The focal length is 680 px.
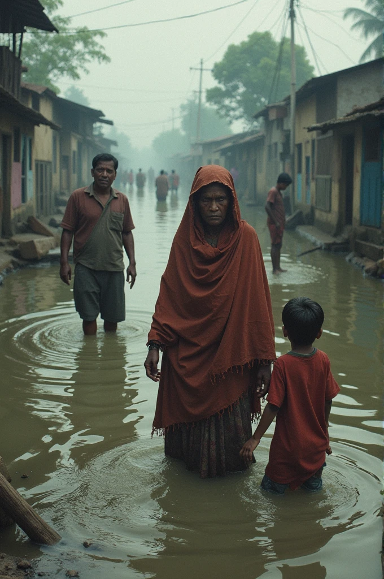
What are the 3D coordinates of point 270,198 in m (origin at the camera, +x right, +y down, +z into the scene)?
(1.22, -1.42, 10.58)

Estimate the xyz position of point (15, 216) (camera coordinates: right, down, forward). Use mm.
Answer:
(-4104, -1701, 15820)

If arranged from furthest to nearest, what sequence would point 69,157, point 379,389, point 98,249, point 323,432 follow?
point 69,157, point 98,249, point 379,389, point 323,432

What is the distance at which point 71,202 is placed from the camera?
21.3ft

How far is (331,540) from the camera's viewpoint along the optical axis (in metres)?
3.19

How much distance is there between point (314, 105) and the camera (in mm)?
20281

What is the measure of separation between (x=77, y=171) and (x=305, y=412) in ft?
107

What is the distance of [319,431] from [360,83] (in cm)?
1576

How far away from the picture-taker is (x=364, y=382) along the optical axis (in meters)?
5.63

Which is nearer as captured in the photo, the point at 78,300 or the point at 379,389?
the point at 379,389

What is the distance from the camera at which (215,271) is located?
3.70m

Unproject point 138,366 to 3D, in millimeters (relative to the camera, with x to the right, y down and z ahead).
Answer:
(-473, 678, 6027)

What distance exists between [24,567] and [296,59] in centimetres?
4920

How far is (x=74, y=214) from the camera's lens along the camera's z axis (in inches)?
257

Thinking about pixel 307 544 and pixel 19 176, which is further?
pixel 19 176

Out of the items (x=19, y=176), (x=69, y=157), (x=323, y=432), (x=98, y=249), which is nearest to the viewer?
(x=323, y=432)

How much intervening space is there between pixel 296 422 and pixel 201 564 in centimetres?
84

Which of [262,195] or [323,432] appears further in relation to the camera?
[262,195]

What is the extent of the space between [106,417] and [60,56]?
3467 cm

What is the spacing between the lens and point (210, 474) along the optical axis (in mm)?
3768

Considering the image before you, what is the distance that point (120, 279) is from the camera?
6.74 meters

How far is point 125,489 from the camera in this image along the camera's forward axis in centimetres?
366

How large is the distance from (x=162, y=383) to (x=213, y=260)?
30.3 inches
